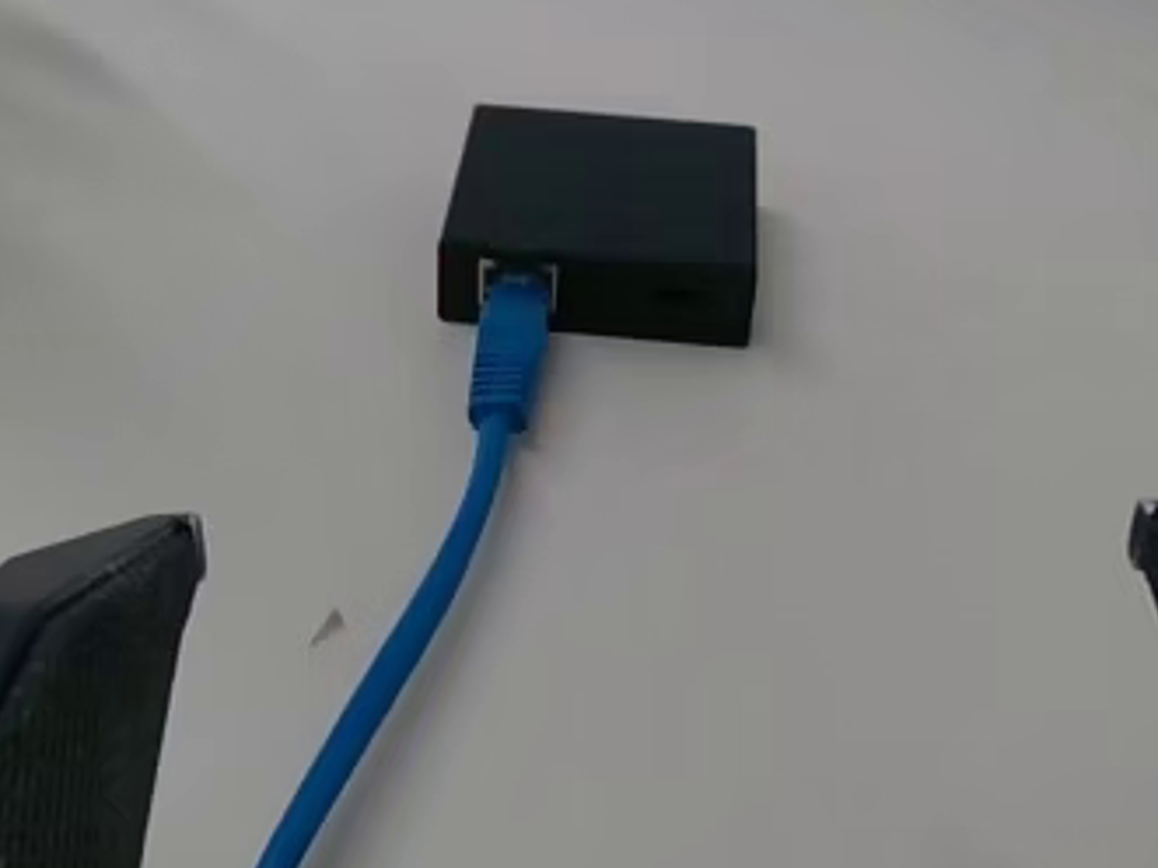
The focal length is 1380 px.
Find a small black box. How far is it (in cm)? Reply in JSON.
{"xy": [638, 211], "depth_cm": 25.2}
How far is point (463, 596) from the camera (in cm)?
21.2
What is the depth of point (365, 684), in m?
0.190
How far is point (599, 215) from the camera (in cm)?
25.0
